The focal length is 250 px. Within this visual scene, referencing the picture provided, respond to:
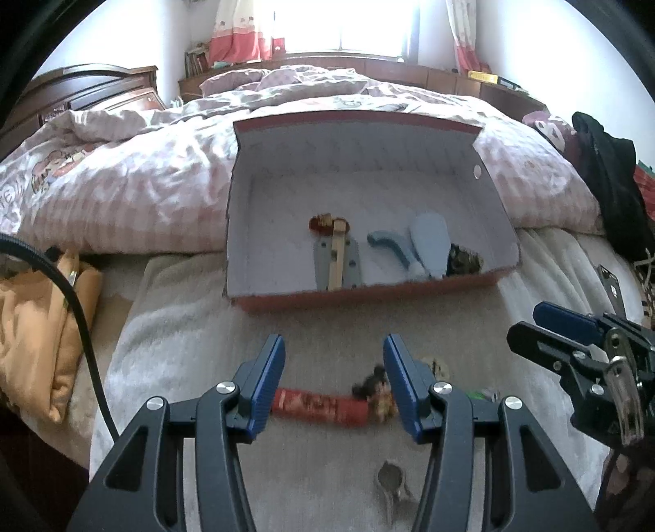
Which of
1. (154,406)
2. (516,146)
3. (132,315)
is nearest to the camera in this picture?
(154,406)

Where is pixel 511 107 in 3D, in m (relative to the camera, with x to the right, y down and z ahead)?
(1.707, -1.594, 1.519)

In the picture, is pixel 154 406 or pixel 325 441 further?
pixel 325 441

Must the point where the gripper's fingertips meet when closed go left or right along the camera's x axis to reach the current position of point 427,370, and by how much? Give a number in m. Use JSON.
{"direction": "right", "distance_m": 0.037}

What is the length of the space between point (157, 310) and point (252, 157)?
7.71 inches

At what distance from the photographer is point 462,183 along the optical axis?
29.0 centimetres

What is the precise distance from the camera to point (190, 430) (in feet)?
0.200

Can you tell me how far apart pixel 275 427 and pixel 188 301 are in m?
0.158

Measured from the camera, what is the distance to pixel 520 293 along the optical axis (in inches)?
9.22

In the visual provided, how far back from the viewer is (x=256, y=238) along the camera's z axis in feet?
0.827

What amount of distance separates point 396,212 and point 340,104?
0.917 feet

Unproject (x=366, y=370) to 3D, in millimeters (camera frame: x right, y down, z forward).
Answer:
(27, 76, 187)

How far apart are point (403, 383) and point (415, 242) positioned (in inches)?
7.28

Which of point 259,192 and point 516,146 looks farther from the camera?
point 516,146

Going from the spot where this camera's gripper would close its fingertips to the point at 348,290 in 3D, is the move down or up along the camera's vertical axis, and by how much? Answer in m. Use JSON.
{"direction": "up", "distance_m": 0.023}

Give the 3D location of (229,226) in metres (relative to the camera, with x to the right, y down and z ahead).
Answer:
(-0.090, -0.042, 0.203)

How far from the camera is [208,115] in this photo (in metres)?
0.414

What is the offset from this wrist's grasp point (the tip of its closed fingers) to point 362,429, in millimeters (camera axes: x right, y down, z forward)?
(21, 75, 22)

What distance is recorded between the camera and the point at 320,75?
0.820 m

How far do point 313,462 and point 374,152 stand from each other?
306 millimetres

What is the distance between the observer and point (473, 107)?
2.995ft

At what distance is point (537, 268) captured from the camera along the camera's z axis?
0.254 metres

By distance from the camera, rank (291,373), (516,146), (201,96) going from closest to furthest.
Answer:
(291,373) < (516,146) < (201,96)

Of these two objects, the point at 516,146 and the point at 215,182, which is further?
the point at 516,146

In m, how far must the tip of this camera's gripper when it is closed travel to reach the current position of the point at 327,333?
0.082

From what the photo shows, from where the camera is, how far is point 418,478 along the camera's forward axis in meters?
0.124

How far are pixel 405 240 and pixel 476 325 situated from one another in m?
0.110
